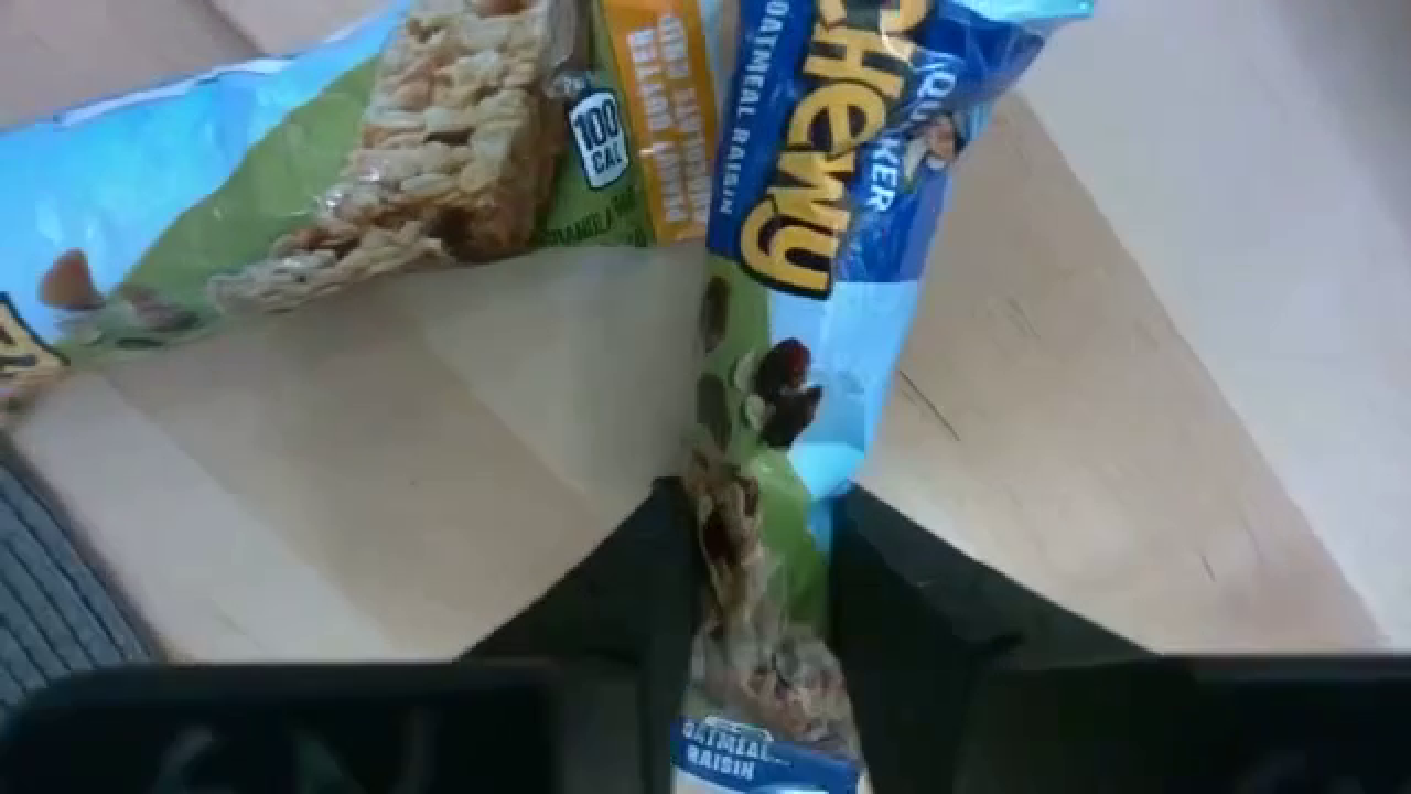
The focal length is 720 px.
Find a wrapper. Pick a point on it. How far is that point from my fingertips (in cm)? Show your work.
Where the fingertips would meet: at (771, 512), depth ≈ 10.9 cm
Wrapper: at (488, 131), depth ≈ 8.3 cm
Forward = object depth − fingertip depth = 8.3 − 10.9 = -2.6 cm
Right of the fingertips ≈ -3.5 cm
Down from the fingertips ≈ -4.8 cm
Distance = √(forward² + right² + down²) = √((-2.6)² + (-3.5)² + (-4.8)²) = 6.5 cm
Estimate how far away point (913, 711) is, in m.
0.072
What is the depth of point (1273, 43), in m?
0.093
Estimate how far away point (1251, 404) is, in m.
0.108
